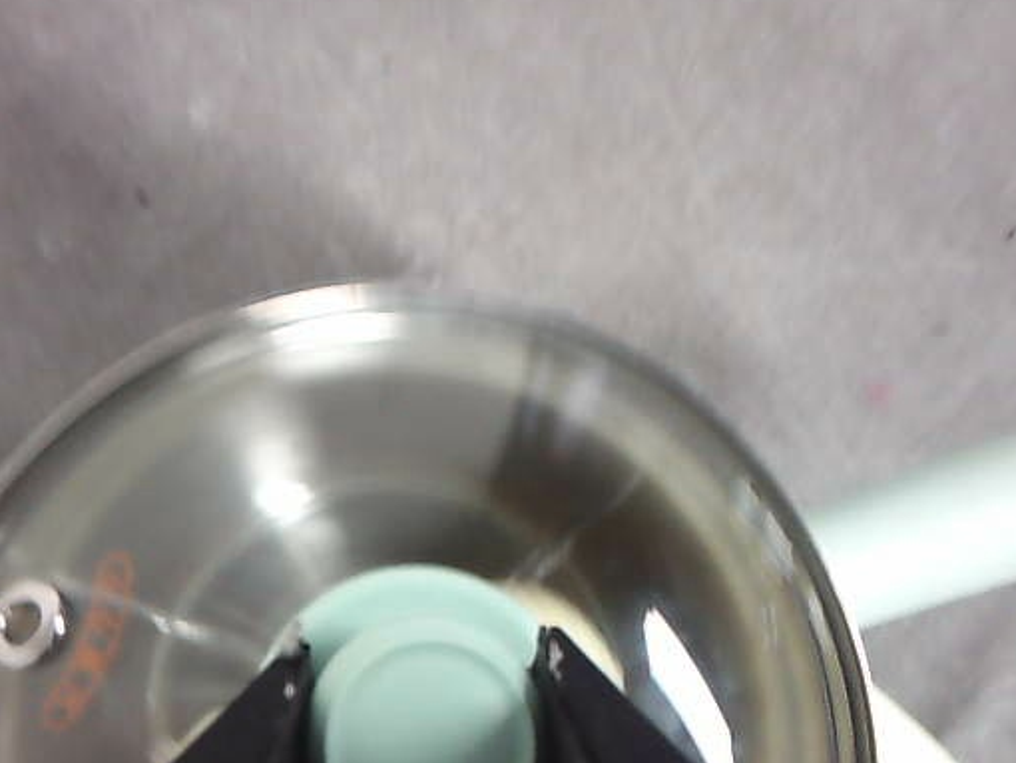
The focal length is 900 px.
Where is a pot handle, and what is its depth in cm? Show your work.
Pixel: (957, 528)
Endpoints: (923, 467), (965, 593)
Apparent size = sqrt((965 - 923)^2 + (593 - 467)^2) = 133 px
True size ≈ 2.9 cm
Depth = focal length * true size / apparent size = 900 * 2.9 / 133 = 19.6 cm
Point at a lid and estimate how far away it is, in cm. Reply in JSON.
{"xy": [315, 439], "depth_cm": 16.5}
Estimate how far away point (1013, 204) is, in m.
0.348
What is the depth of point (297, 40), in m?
0.338
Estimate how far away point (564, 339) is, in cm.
16.8
